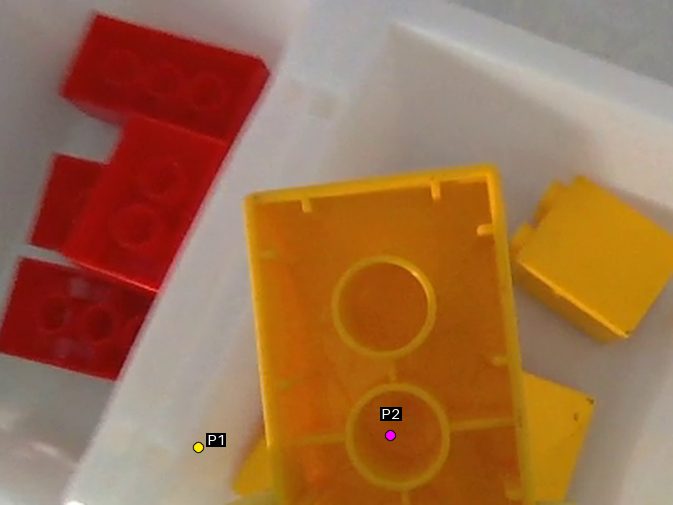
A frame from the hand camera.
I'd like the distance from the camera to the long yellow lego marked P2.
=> Somewhere near 7.8 cm.
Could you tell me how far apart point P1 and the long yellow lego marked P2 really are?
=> Roughly 8.7 cm in a straight line.
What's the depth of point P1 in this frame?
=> Estimated at 15.3 cm.
